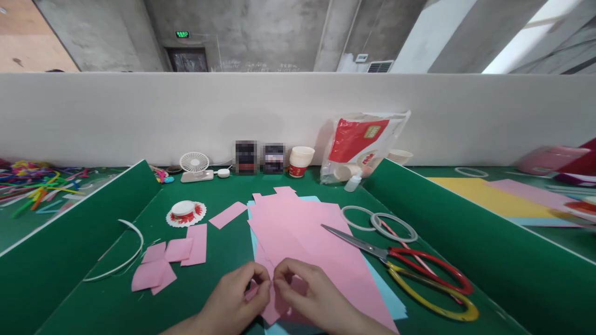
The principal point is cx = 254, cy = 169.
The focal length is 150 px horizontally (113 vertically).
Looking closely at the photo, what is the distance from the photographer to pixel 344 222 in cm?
37.8

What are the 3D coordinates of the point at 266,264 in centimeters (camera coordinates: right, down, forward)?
(2.3, 23.8, 28.3)

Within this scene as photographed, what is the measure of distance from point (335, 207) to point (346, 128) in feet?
0.950

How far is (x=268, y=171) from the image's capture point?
61.4cm

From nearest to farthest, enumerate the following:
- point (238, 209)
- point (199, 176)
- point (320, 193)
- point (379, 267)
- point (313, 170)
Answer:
1. point (379, 267)
2. point (238, 209)
3. point (320, 193)
4. point (199, 176)
5. point (313, 170)

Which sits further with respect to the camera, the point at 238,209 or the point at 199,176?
the point at 199,176

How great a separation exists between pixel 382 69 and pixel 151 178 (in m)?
5.950

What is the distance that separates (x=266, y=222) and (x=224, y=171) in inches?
11.50

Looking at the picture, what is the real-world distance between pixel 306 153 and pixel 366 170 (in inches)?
9.99

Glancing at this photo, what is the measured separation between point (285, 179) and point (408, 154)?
1.467 feet

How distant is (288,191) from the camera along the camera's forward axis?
0.491 m

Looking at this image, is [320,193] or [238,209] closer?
[238,209]

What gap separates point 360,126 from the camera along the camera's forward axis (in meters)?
0.385

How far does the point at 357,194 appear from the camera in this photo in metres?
0.485

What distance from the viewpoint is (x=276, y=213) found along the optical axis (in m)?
0.401

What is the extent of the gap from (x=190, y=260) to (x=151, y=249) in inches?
3.91

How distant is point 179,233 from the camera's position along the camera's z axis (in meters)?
0.351

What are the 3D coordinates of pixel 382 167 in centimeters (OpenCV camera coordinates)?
(37.5, -0.7, 44.0)

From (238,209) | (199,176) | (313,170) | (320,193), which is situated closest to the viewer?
(238,209)

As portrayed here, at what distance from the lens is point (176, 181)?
54.4 cm

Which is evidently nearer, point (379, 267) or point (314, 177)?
point (379, 267)

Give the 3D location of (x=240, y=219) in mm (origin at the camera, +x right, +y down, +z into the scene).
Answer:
(-36, 171, 383)

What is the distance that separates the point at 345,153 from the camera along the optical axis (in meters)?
0.438
